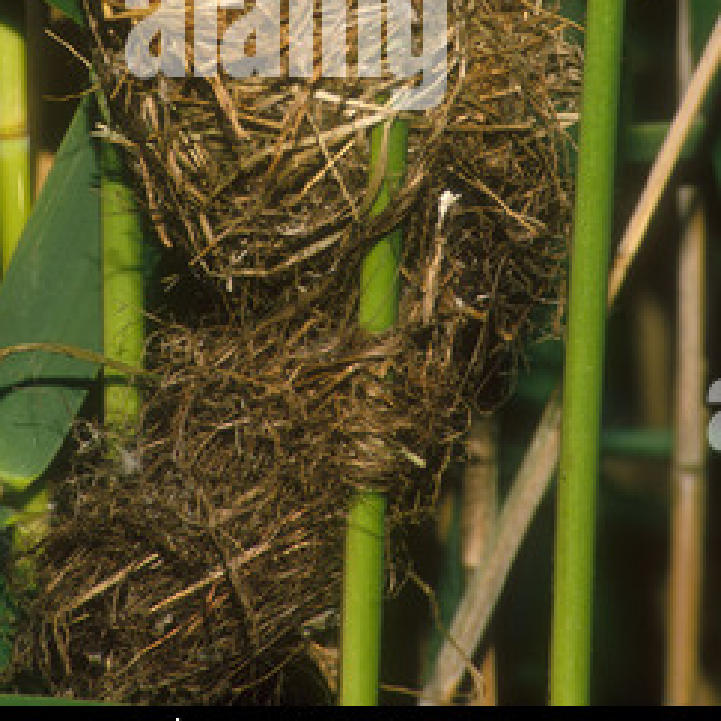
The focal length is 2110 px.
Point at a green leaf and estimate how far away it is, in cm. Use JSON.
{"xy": [43, 320], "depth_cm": 44.6}
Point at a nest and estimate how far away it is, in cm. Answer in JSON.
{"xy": [290, 254], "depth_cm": 42.4}
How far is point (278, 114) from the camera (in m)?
0.417
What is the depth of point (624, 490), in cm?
55.9
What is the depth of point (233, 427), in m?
0.435
